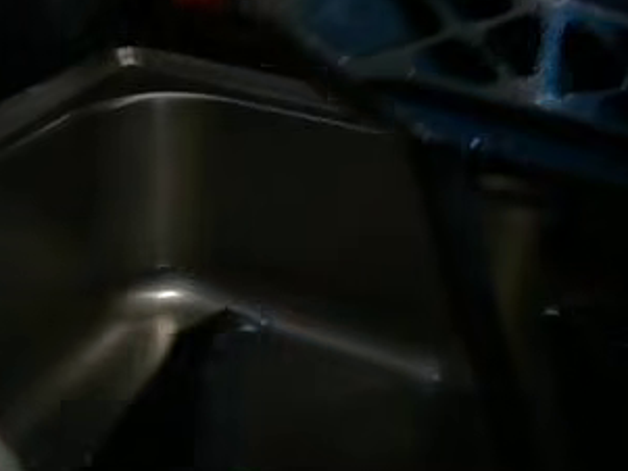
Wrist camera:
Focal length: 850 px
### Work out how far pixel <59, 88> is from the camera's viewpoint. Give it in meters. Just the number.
0.568

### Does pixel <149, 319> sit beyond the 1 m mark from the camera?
no

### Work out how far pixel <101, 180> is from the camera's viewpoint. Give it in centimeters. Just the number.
58.9

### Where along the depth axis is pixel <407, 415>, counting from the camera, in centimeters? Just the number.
60.2

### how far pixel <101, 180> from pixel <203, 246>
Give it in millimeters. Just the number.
92

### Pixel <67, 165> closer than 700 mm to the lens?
yes

